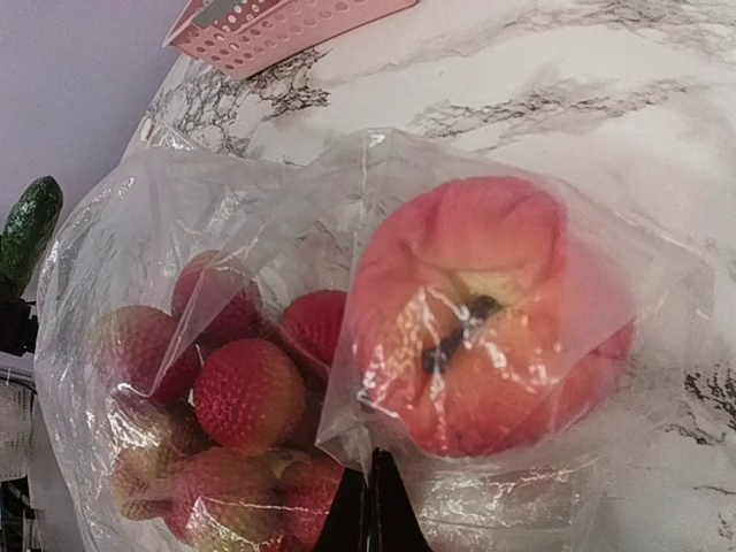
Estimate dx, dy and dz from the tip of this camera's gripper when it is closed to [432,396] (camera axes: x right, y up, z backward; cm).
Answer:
(1.7, 2.2, 0.3)

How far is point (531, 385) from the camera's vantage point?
3.28 inches

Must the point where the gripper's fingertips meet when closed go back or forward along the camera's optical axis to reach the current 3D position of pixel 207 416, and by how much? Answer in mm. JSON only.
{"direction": "forward", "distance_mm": 31}

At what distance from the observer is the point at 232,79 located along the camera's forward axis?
0.350m

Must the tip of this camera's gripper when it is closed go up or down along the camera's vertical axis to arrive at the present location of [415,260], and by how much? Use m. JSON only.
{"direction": "up", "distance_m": 0.055}

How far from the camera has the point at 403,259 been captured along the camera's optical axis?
103mm

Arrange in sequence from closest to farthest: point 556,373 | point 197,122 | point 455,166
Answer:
point 556,373 → point 455,166 → point 197,122

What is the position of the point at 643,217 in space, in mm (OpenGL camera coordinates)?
(91, 17, -103)

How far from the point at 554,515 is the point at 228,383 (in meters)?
0.114

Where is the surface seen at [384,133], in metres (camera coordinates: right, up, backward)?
(0.013, 0.067, -0.185)

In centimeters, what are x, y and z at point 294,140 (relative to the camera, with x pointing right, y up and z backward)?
(-4.0, 8.2, -23.7)

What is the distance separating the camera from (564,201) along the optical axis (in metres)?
0.115

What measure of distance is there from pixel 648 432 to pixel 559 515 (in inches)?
1.39

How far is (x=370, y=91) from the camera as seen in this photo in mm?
206

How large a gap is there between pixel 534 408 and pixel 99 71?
822 millimetres

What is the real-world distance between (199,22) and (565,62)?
0.780 ft

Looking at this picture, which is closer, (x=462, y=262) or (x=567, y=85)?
(x=462, y=262)

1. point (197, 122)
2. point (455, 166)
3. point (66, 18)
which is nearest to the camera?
point (455, 166)

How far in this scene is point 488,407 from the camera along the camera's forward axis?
0.085 m

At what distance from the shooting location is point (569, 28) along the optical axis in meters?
0.136

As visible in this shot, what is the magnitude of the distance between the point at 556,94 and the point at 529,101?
0.038 feet

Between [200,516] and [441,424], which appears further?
[200,516]

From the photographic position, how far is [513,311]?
89 millimetres

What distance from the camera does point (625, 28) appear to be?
4.67 inches

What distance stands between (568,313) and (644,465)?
5.4 centimetres

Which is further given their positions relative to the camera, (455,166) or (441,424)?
(455,166)

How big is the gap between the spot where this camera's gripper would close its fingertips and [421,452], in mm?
16
